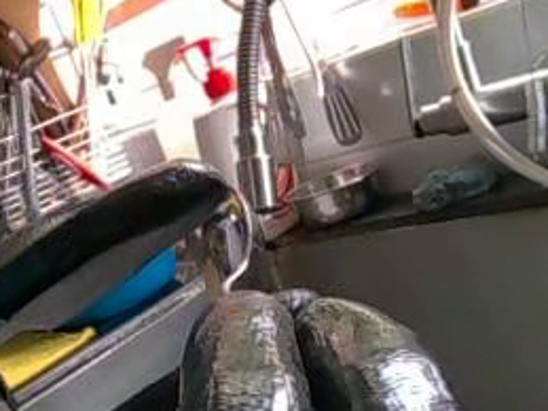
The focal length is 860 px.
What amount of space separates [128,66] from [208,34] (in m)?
0.128

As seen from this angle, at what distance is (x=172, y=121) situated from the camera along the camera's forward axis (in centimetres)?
82.9

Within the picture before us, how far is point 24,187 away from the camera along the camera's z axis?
0.804 metres

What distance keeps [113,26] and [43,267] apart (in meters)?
0.761

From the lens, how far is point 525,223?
61.9 centimetres

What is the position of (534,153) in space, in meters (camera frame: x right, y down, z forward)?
(0.166, -0.033, 0.562)

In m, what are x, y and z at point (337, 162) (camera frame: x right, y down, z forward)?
(0.054, -0.039, 0.767)

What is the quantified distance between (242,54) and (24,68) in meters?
0.335

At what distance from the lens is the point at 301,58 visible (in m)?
0.765

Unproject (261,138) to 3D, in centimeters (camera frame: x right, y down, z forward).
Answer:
(-1.0, -4.3, 54.5)

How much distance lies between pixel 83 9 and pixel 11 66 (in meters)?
0.103

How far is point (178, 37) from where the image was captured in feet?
2.672

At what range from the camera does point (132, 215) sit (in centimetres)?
17.7

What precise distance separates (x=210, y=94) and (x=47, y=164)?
7.56 inches

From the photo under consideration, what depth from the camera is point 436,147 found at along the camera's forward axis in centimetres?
69.4

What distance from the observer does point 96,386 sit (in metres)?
0.638

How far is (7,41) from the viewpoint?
0.796 m

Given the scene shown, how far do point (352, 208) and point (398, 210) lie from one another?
0.161ft
